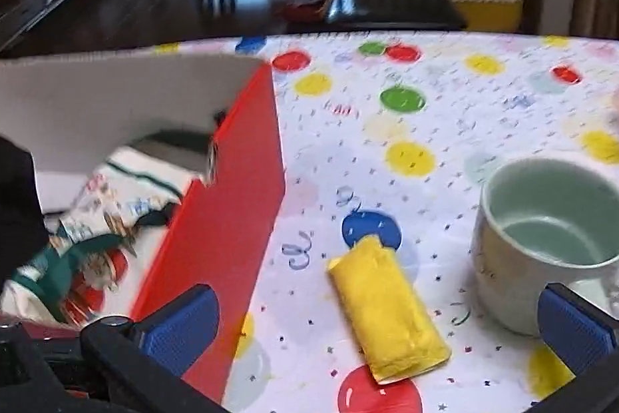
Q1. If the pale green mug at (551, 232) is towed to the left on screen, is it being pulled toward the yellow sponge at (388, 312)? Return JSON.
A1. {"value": "yes"}

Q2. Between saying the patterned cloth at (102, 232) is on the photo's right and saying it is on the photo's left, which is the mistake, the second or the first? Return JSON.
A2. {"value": "the first"}

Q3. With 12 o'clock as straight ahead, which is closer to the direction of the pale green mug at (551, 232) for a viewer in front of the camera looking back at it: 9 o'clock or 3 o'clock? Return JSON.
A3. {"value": "9 o'clock"}

